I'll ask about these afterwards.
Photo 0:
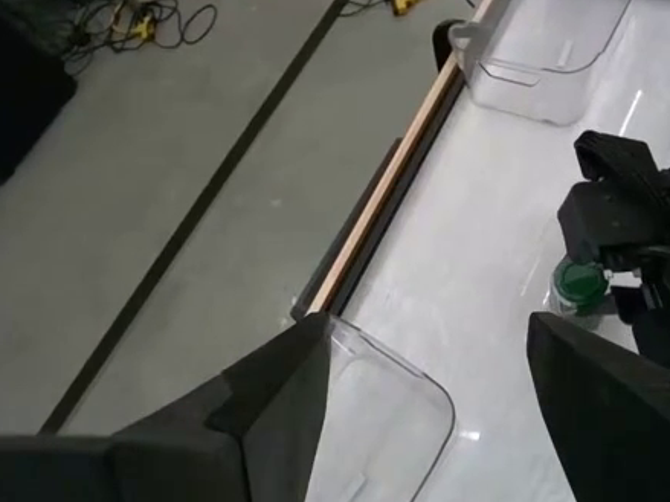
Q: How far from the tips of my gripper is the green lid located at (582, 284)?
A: roughly 334 mm
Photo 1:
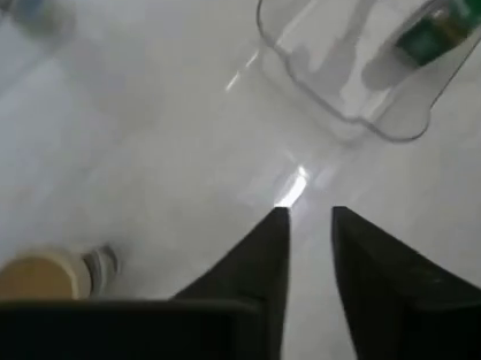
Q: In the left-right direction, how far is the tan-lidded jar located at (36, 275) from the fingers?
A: left 168 mm
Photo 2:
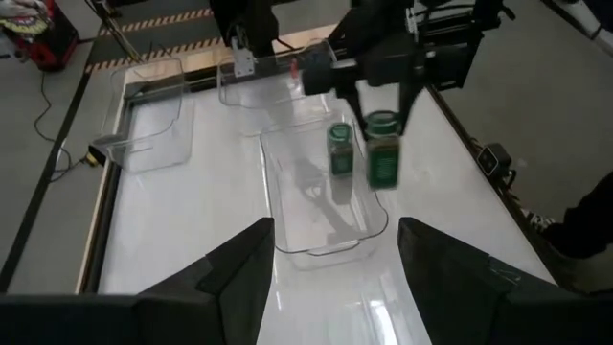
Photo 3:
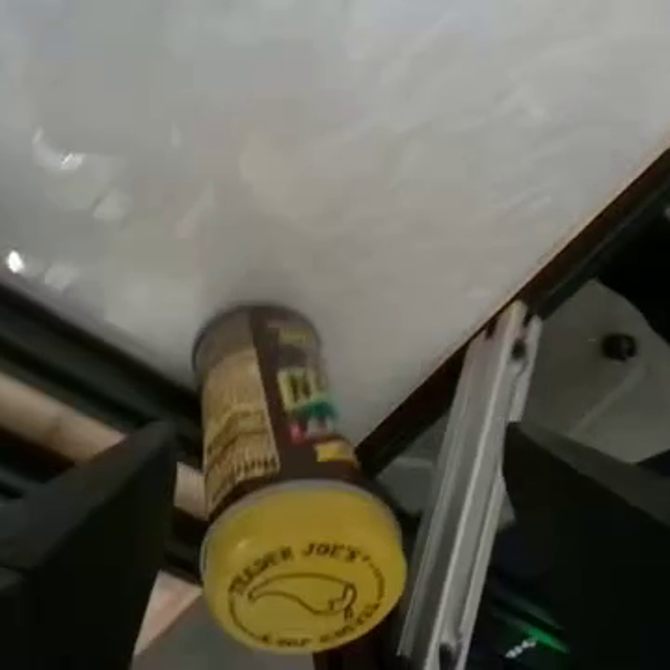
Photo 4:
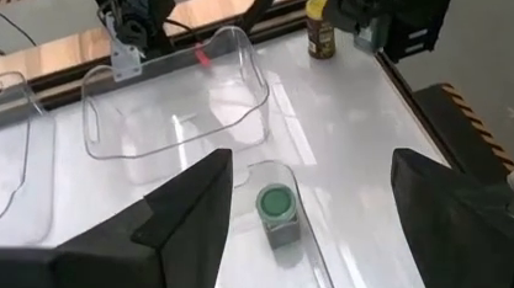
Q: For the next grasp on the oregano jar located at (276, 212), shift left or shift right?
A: left
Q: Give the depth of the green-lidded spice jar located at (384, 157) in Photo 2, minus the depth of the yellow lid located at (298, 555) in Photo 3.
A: 269 mm
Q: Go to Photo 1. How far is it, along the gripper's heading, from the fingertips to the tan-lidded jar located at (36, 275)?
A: roughly 103 mm
